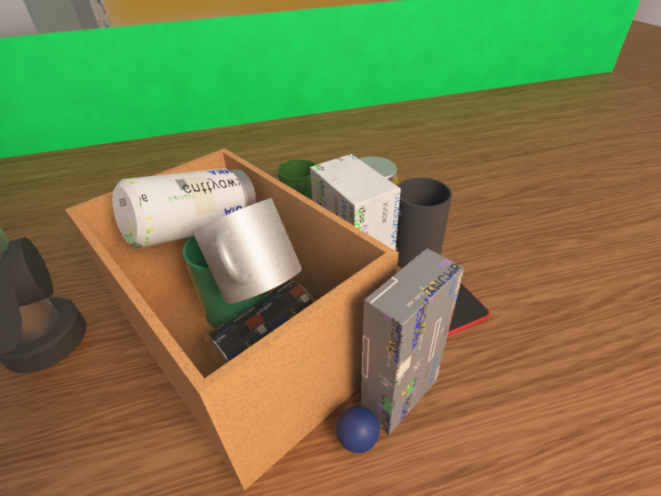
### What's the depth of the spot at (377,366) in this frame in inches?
13.9

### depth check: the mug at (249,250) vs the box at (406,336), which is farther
mug

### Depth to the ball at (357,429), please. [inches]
14.7

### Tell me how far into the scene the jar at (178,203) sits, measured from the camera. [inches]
16.0

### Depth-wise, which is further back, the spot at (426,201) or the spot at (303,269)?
spot at (426,201)

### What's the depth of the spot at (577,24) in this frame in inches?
43.0

